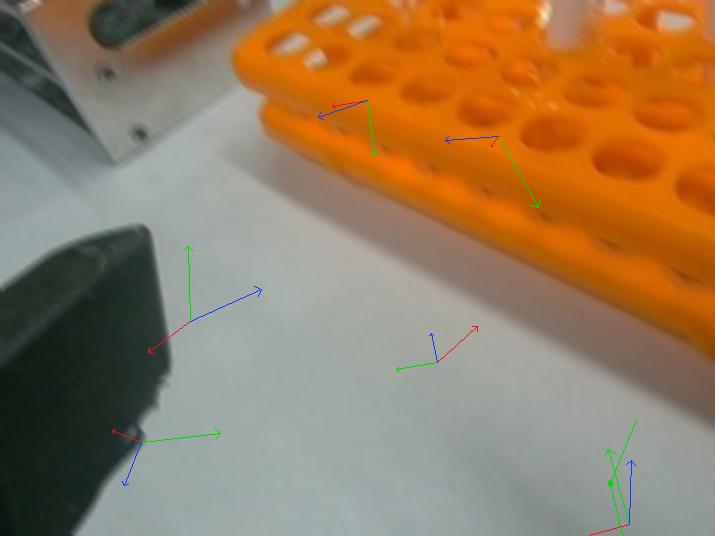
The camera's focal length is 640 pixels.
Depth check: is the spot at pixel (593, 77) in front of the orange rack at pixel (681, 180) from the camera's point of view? no
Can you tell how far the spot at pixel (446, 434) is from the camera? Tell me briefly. 17.3 cm from the camera.
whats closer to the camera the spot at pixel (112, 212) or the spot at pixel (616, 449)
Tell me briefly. It's the spot at pixel (616, 449).
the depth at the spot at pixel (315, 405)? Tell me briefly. Estimated at 18.9 cm.
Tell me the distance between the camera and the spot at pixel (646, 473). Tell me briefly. About 15.4 cm.
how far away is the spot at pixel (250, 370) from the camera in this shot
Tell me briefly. The depth is 20.3 cm.
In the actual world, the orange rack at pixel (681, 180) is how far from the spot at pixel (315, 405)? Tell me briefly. It comes to 11.8 cm.
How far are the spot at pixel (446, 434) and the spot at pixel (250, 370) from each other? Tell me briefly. Close to 6.6 cm.
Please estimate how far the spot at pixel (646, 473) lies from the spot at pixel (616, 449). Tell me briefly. 0.9 cm
